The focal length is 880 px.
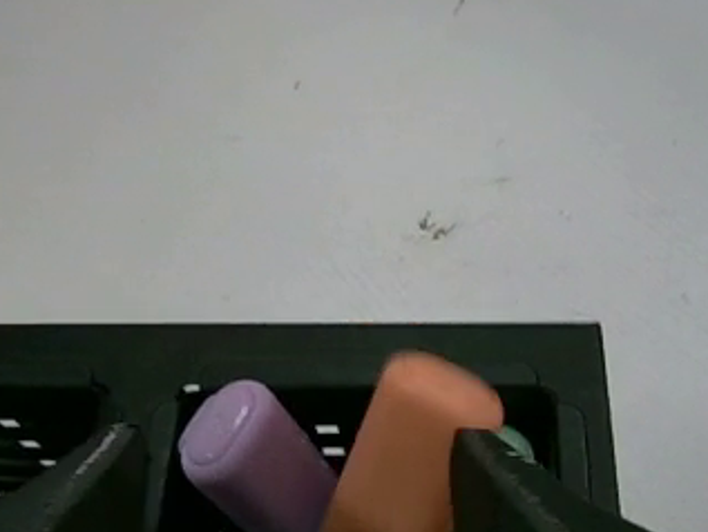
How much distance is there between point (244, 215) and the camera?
0.367 meters

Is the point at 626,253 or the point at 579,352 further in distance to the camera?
the point at 626,253

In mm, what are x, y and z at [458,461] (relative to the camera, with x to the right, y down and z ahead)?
(16, 31, 138)

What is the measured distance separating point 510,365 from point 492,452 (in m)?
0.051

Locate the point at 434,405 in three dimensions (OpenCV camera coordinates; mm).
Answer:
(14, 24, 152)

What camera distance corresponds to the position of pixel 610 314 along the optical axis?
32.7 cm

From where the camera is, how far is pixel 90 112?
0.411 meters

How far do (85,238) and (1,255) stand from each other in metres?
0.038

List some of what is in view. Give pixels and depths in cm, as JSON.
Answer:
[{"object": "black box", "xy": [190, 340], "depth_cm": 18.5}, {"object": "orange highlighter", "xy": [403, 461], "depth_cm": 15.6}]

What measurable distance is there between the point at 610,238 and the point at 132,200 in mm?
197

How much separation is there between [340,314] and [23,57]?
0.227 m

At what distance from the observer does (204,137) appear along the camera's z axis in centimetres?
39.4

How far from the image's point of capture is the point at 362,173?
37.5 centimetres

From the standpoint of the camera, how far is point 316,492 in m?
0.179

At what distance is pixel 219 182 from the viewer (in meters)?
0.379

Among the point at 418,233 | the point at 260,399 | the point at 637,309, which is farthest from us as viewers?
the point at 418,233

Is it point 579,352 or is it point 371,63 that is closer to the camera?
point 579,352

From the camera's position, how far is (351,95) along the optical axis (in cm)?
40.1
